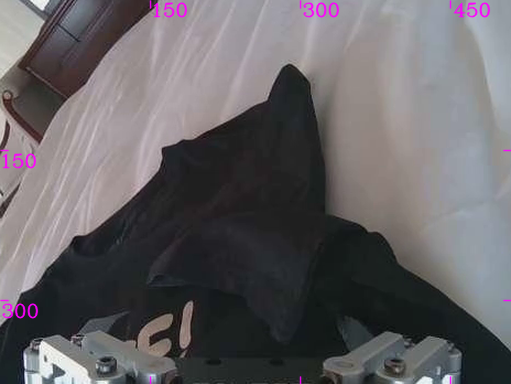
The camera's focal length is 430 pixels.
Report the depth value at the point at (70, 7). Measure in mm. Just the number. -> 2627
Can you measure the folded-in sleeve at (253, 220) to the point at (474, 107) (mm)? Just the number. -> 124
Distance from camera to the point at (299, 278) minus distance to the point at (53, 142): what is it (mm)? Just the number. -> -991
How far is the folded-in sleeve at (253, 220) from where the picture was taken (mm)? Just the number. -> 237
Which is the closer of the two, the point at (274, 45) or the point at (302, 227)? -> point at (302, 227)
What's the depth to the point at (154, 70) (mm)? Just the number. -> 771
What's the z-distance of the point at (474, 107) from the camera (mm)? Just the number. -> 228
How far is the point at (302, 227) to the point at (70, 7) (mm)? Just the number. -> 2916
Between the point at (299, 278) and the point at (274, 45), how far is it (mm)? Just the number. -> 320
